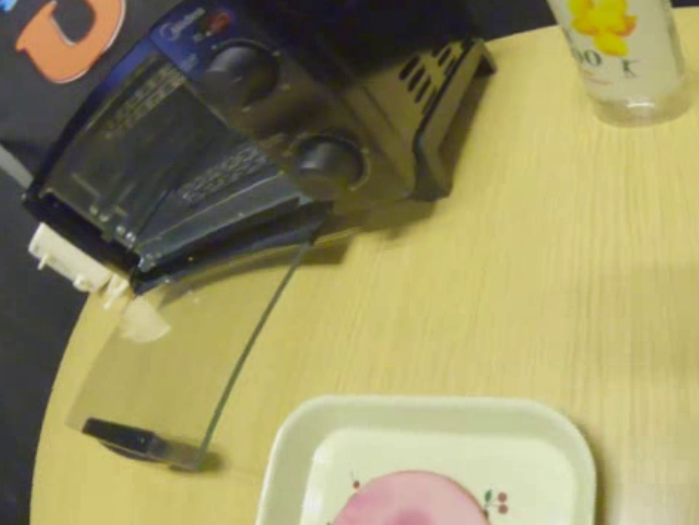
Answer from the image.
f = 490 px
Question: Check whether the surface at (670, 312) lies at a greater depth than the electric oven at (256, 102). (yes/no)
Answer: No.

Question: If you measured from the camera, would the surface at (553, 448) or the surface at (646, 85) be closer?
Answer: The surface at (553, 448) is nearer.

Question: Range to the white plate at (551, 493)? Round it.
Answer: About 5 in from the camera.

